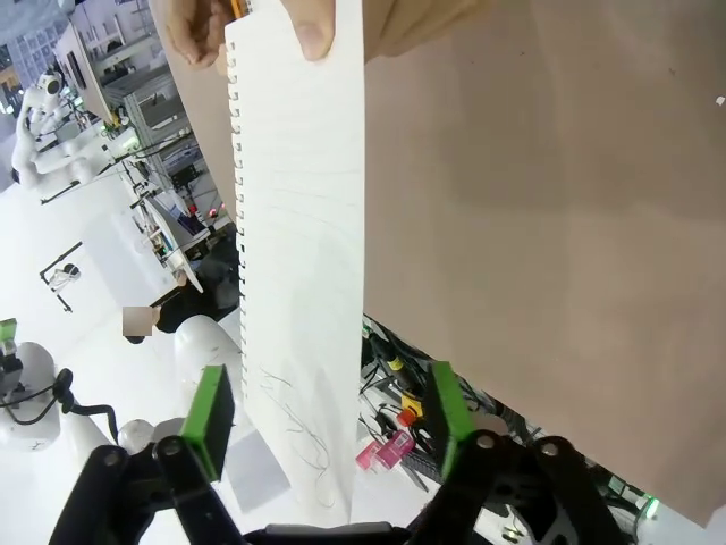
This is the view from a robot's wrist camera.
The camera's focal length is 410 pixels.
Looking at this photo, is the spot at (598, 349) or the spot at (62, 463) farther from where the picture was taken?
The spot at (62, 463).
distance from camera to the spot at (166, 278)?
93.0 inches.
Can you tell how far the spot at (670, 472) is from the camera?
11.2 inches.
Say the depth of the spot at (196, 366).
28.7 inches.
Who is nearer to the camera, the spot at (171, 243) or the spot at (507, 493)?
The spot at (507, 493).
